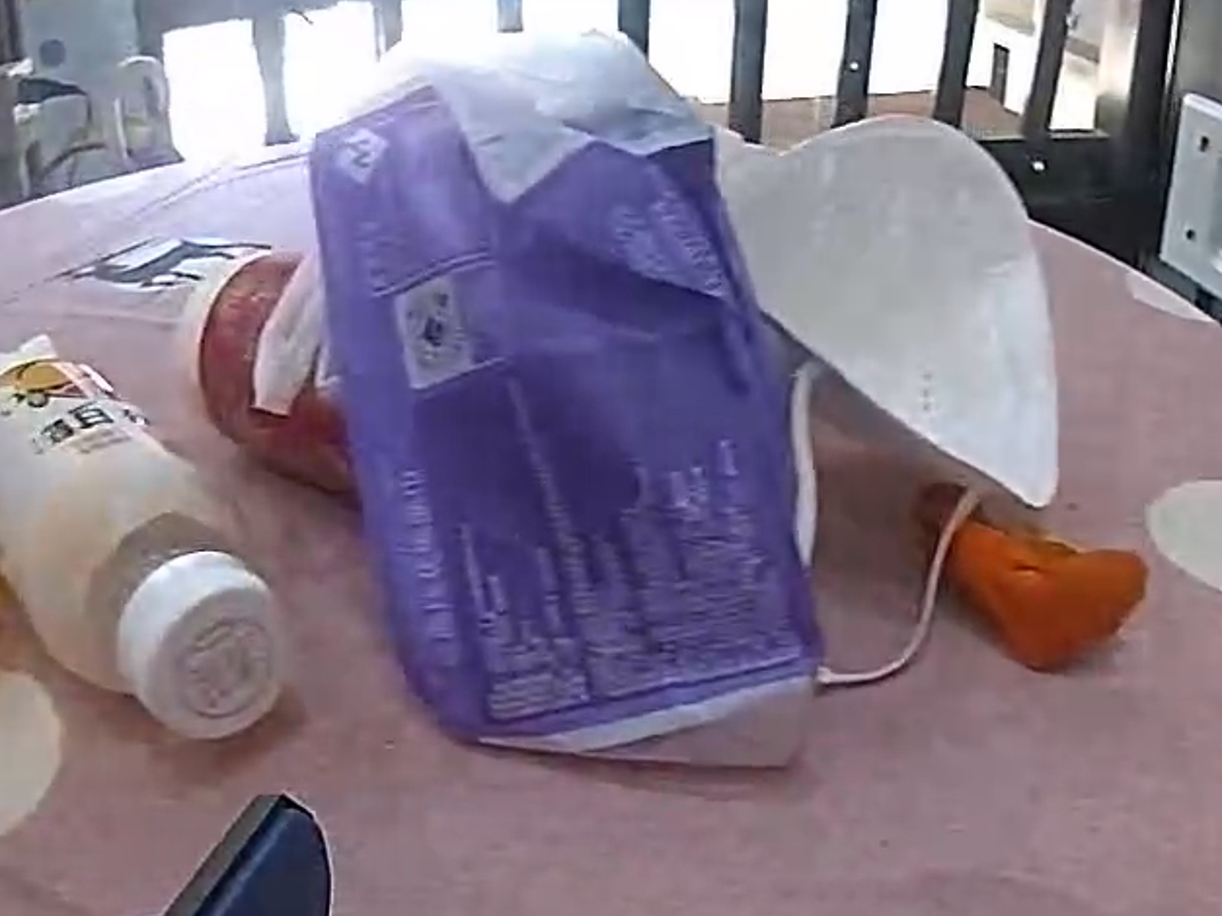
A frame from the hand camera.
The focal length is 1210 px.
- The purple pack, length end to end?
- Approx. 153 millimeters
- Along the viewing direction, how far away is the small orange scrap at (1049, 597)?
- Approx. 280 millimeters
